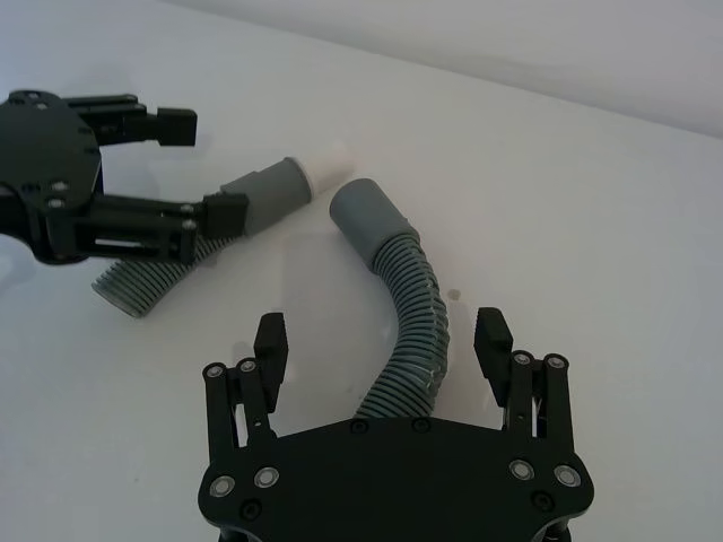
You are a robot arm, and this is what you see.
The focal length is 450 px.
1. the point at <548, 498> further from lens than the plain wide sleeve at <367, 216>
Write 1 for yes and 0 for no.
0
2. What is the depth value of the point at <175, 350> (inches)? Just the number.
7.6
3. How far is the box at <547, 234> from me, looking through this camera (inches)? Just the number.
not found
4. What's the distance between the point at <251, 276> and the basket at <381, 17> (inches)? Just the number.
not in the image
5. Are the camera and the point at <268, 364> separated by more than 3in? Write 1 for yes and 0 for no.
1
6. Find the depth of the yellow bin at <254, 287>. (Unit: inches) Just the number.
no yellow bin visible
